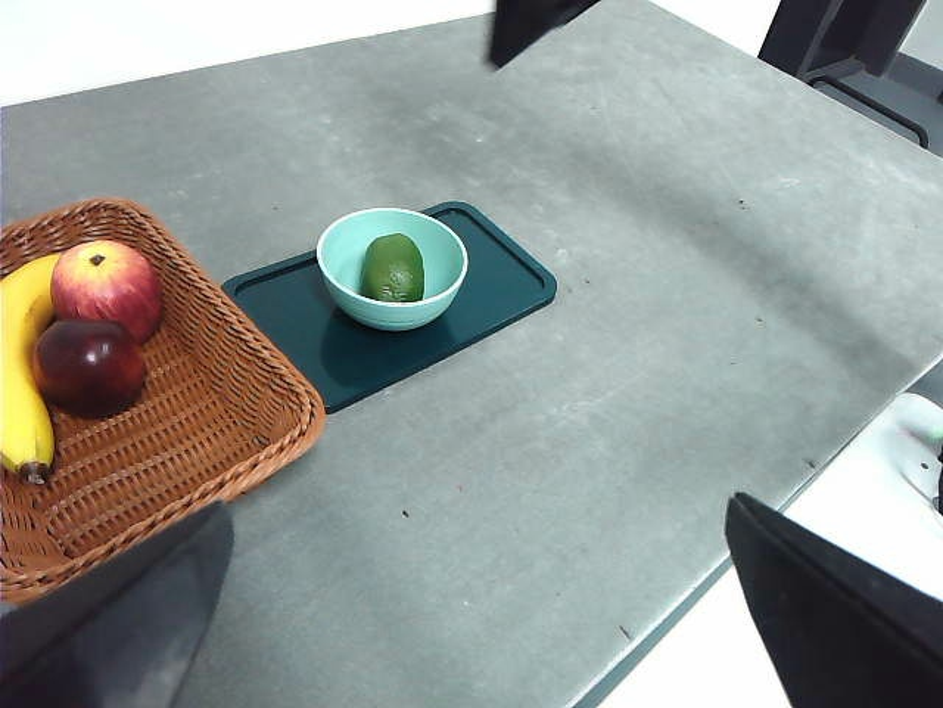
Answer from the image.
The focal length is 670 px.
[request] If the dark green avocado stays put, which way does the banana go to reach it, right or left?
[reply] right
[request] Is the red-orange fruit at pixel (106, 285) to the right of the parallel jaws?
[reply] No.
[request] Along the horizontal axis, does the dark maroon fruit at pixel (89, 368) sit right of the gripper?
[reply] No.
[request] Would a 50 centimetres forward shift leave the gripper's fingertips beyond the dark maroon fruit at pixel (89, 368)?
[reply] Yes.
